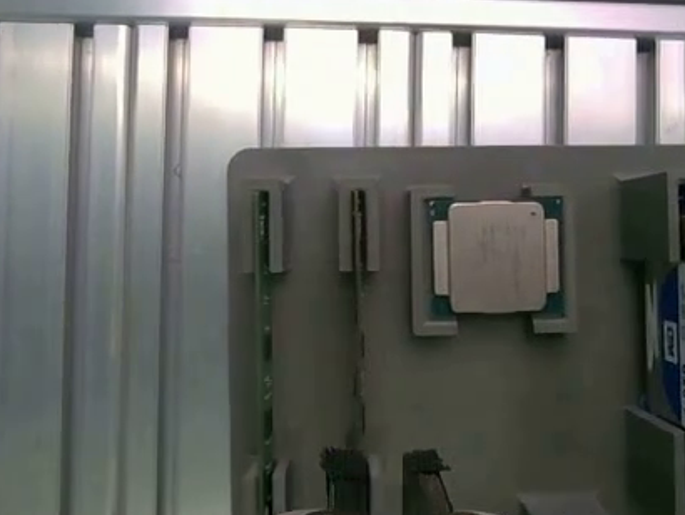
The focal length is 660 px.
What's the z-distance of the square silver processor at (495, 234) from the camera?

Roughly 10.0 inches.

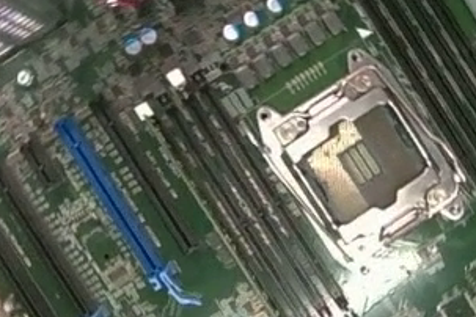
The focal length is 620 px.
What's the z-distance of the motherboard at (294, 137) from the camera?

Roughly 12.3 inches.

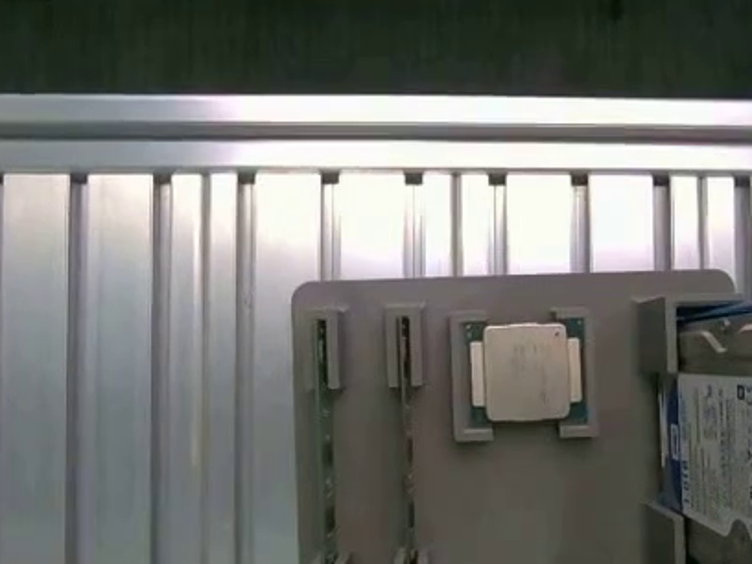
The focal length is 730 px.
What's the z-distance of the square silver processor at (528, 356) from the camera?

Roughly 12.8 inches.

